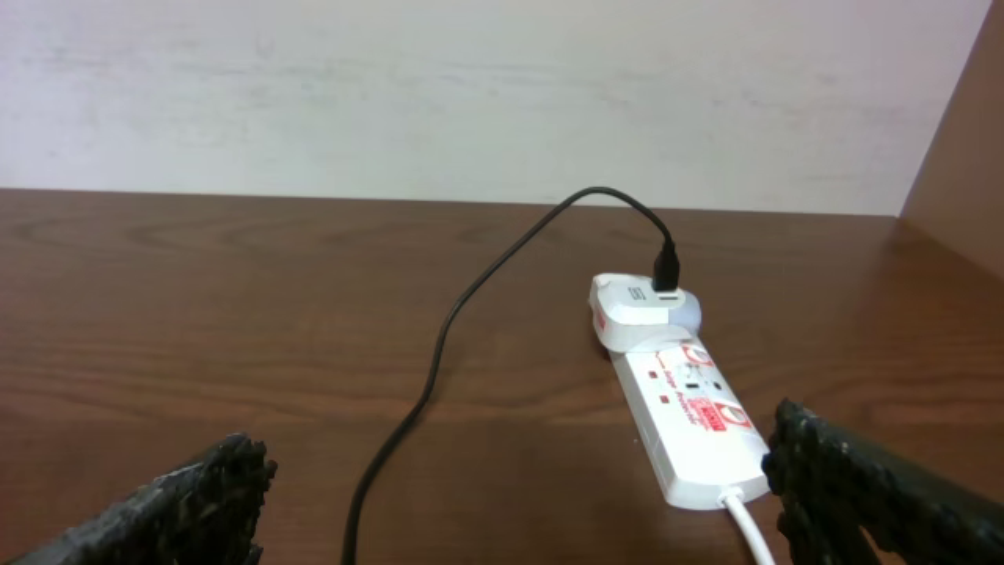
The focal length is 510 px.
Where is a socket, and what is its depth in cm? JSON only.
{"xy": [681, 399], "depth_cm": 30.7}
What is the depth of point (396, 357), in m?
0.368
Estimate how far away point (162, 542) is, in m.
0.071
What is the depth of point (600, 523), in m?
0.263
